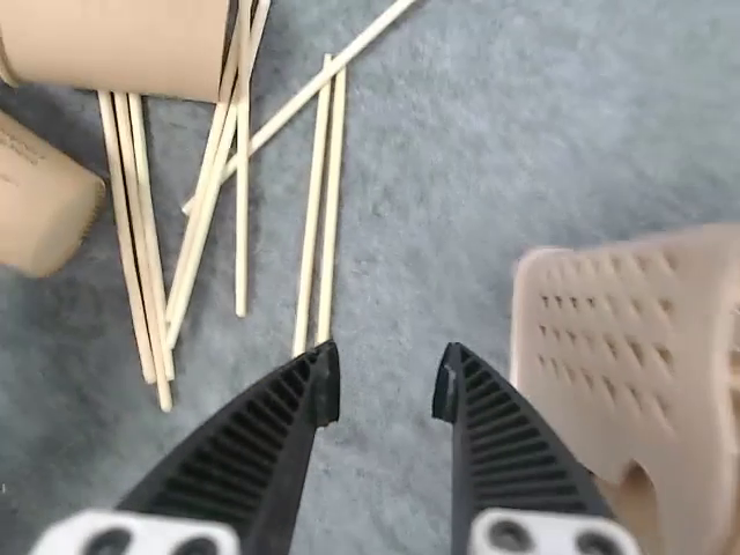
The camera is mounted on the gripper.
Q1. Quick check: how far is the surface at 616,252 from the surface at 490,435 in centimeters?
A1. roughly 12.0 cm

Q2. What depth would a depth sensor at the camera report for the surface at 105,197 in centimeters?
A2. roughly 26.0 cm

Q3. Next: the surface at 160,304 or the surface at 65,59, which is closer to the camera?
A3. the surface at 65,59

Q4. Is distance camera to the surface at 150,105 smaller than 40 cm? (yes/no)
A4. yes

